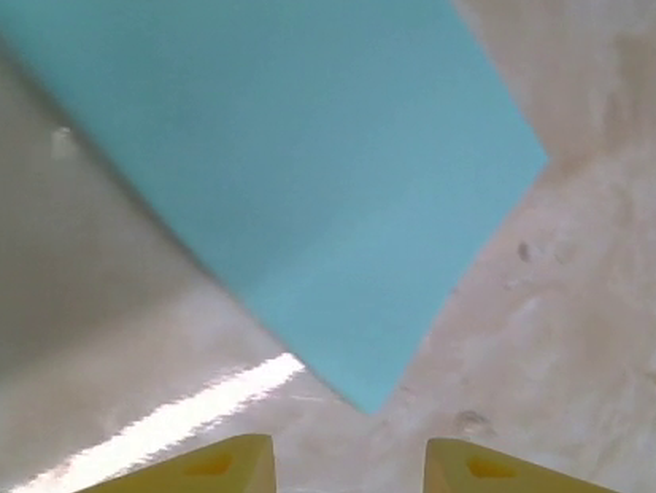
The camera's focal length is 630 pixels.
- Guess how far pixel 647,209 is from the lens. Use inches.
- about 8.5 inches
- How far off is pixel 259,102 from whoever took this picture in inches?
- about 5.6 inches
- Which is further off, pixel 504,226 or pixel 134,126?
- pixel 504,226
